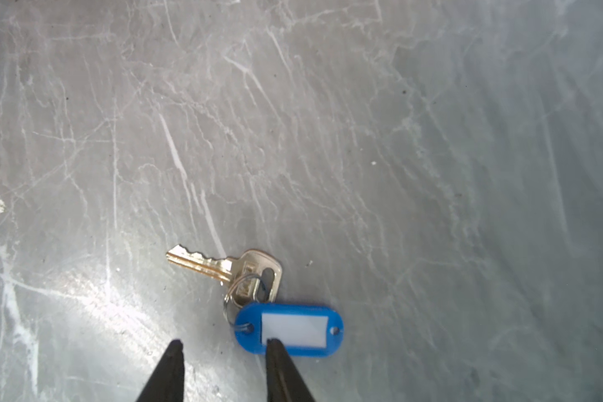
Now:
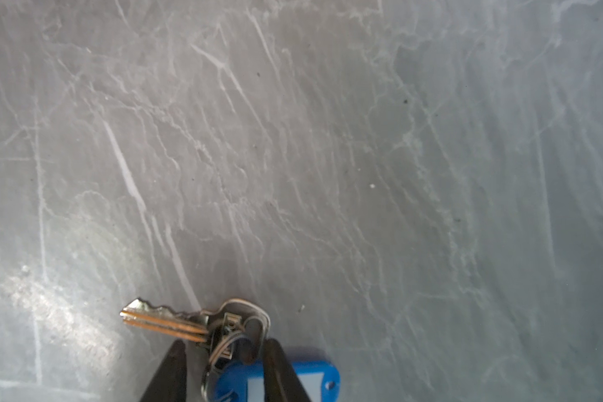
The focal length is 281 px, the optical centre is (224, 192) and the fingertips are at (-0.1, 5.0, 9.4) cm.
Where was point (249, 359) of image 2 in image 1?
[263, 299]
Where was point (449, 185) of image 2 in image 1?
[449, 163]
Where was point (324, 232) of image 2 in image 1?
[330, 201]
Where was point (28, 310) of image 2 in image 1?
[103, 247]
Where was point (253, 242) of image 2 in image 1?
[269, 206]
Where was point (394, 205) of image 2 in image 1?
[394, 180]
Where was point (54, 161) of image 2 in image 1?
[125, 142]
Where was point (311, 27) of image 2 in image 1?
[318, 37]
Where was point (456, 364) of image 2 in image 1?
[460, 328]
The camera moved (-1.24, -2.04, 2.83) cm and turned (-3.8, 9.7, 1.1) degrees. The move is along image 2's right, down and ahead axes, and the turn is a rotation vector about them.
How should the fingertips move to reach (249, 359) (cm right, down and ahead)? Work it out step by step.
Match in image 1: (263, 299)
Lens distortion: small
Without the rotation = (263, 299) rotated by (3.8, -9.7, -1.1) degrees = (217, 277)
Shift in y = 277 - 359 = -82 px
Pixels from centre = 277 - 192 = 85 px
Depth = (focal length · move down - pixels from centre · move ahead) / shift = (281 · (-2.04) - 85 · 2.83) / (-82) = (-573.24 - 240.55) / (-82) = -813.79 / (-82) = 9.9 cm
Right of the camera ≈ 0.9 cm
Down from the camera ≈ 5.5 cm
Offset = (right, down, depth) - fingertips = (0.9, 5.5, 9.9) - (-0.1, 5.0, 9.4) = (1.0, 0.5, 0.5) cm
Between the fingers? yes
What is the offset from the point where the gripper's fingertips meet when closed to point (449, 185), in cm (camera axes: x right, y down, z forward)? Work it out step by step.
Match in image 1: (449, 163)
Lens distortion: small
Without the rotation = (449, 163) rotated by (3.8, -9.7, -1.1) degrees = (381, 145)
Shift in x = 381 - 449 = -68 px
Pixels from centre = 381 - 224 = 157 px
Depth = (focal length · move right - pixels from centre · move ahead) / shift = (281 · (-1.24) - 157 · 2.83) / (-68) = (-348.44 - 444.31) / (-68) = -792.75 / (-68) = 11.7 cm
Right of the camera = (x - centre x) · depth / focal length = (449 - 224) · 11.7 / 281 = 9.4 cm
Down from the camera = (y - centre y) · depth / focal length = (185 - 192) · 11.7 / 281 = -0.3 cm
Offset = (right, down, depth) - fingertips = (9.4, -0.3, 11.7) - (-0.1, 5.0, 9.4) = (9.5, -5.3, 2.3) cm
Between the fingers? no
